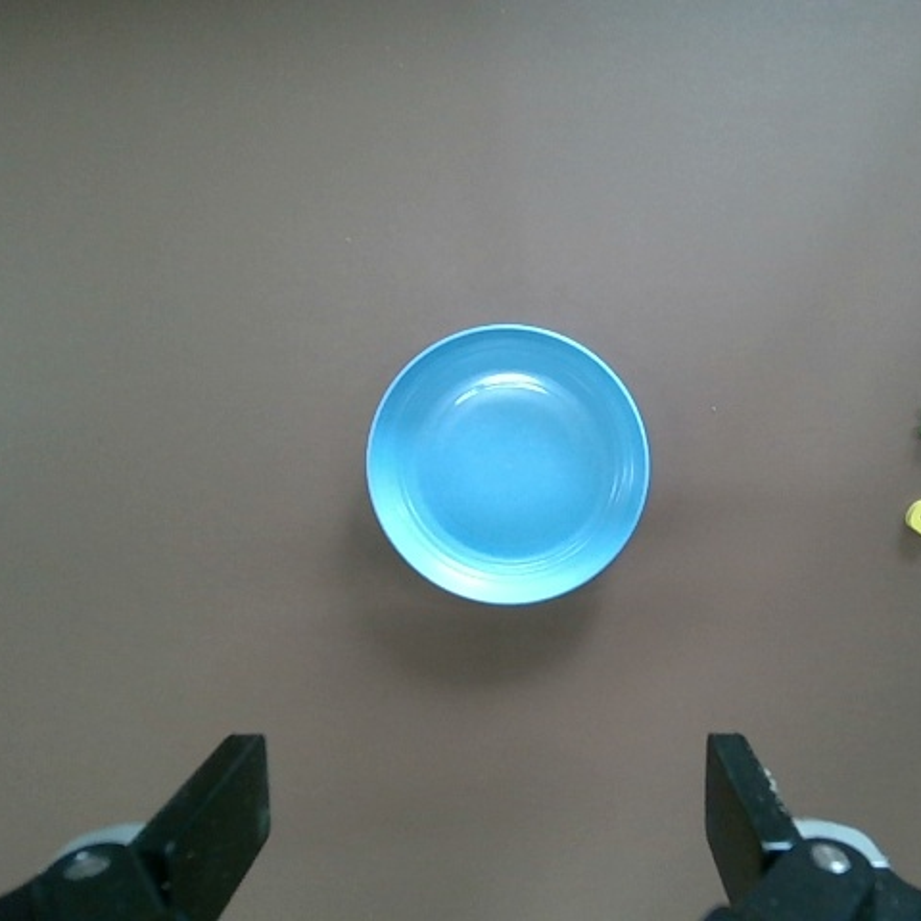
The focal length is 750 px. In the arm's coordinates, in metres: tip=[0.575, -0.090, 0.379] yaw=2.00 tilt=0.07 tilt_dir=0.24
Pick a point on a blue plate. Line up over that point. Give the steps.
Blue plate: at (505, 446)
Spot straight below the gripper: (528, 472)
Gap right in the picture ~ -0.016 m
Gap up in the picture ~ 0.020 m
Picture right, in the arm's axes = (cos(yaw), sin(yaw)) = (cos(2.00), sin(2.00)) = (-0.416, 0.909)
Picture up, in the arm's axes = (-sin(yaw), cos(yaw)) = (-0.909, -0.416)
Move = gap right * picture right + gap up * picture up = -0.016 * (-0.416, 0.909) + 0.020 * (-0.909, -0.416) = (-0.012, -0.023) m
Target = tip + move = (0.575, -0.090) + (-0.012, -0.023) = (0.563, -0.113) m
Distance to move = sqrt((-0.012)**2 + (-0.023)**2) = 0.026 m
Already lined up (within 0.02 m)? 0.026 >= 0.02, so no
